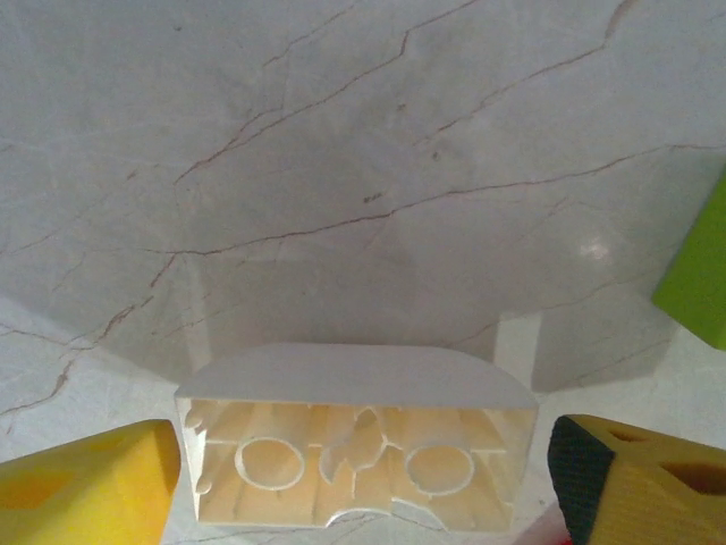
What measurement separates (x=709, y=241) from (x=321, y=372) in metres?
0.078

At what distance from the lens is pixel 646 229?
89 mm

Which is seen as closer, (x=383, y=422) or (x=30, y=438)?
(x=383, y=422)

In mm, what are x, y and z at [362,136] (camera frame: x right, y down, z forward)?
(1, -26, 84)

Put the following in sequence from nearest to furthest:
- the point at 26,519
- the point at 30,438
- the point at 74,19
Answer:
the point at 26,519
the point at 74,19
the point at 30,438

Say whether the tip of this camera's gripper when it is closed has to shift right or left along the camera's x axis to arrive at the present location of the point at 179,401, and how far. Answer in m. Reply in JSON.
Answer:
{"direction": "left", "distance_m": 0.033}

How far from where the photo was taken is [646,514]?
65 millimetres

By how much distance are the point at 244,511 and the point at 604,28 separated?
112 millimetres

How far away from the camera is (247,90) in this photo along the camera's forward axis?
8.1cm

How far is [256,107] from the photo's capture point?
3.23 inches

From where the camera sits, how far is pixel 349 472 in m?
0.091

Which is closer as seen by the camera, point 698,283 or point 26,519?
point 26,519

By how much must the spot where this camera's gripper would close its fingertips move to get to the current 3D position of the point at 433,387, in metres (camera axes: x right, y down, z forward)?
(0.012, -0.014, -0.012)

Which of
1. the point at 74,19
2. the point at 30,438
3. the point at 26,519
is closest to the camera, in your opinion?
the point at 26,519

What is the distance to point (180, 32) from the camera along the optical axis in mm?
78

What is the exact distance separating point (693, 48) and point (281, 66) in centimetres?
7.2

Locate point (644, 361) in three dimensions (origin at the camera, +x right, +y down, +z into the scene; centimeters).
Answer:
(6.5, 2.0, 10.0)

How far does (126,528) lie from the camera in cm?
7.3

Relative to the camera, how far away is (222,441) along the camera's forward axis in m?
0.085

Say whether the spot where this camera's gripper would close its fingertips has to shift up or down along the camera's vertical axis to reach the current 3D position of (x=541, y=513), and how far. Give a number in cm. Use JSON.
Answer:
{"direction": "down", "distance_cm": 2.9}

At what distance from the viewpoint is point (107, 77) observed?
8.1 cm

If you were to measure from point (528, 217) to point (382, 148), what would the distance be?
3.2 centimetres

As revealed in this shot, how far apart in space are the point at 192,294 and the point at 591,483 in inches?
3.39

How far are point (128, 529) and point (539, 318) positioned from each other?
0.288 ft

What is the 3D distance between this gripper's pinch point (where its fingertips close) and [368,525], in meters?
0.044

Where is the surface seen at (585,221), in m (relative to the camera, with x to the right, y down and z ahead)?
(0.046, -0.010, 0.088)
